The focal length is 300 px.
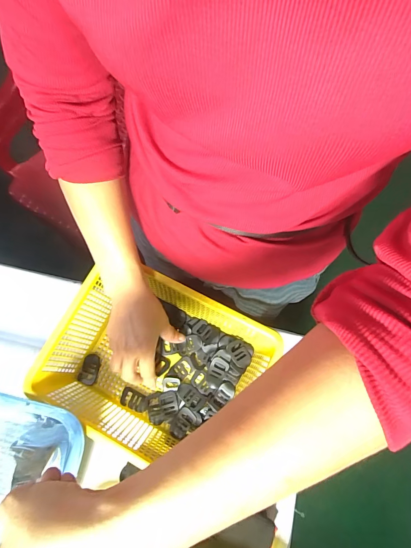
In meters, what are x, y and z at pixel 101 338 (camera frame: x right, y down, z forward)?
(-0.160, 0.098, 0.463)

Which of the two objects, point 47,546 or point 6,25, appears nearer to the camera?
point 47,546

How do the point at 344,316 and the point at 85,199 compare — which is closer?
the point at 344,316

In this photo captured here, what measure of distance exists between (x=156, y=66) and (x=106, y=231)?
0.192 meters

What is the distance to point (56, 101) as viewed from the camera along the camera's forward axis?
10.53 inches

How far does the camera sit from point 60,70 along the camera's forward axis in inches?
9.70

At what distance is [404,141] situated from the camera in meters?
0.154

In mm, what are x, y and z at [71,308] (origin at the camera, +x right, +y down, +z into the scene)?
(-173, 45, 392)

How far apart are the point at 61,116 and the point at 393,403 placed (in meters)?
0.323

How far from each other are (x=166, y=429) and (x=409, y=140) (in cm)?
42.7

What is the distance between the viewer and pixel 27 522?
15.1 centimetres

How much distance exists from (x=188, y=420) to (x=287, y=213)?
0.323 meters

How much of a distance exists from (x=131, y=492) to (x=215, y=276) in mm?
240

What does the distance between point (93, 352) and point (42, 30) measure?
0.383m

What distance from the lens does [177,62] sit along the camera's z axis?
0.514 feet

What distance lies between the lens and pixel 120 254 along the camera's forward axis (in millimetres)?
335

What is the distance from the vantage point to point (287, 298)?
0.434m

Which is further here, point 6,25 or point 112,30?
point 6,25

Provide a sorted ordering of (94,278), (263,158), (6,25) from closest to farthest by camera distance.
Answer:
(263,158), (6,25), (94,278)

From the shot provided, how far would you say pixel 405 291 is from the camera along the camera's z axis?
152mm

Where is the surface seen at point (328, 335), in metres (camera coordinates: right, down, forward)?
(0.067, 0.033, 0.164)

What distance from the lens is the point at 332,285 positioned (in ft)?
0.647

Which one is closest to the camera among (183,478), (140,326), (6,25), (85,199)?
(183,478)
